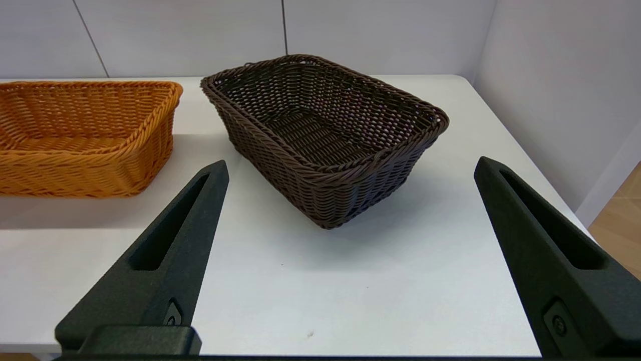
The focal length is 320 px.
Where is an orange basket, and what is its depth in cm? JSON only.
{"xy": [84, 130], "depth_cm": 51.3}
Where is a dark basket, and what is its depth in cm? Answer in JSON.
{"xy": [310, 186], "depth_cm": 31.4}
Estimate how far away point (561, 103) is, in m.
0.42
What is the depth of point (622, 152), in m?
0.33
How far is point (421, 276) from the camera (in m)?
0.31
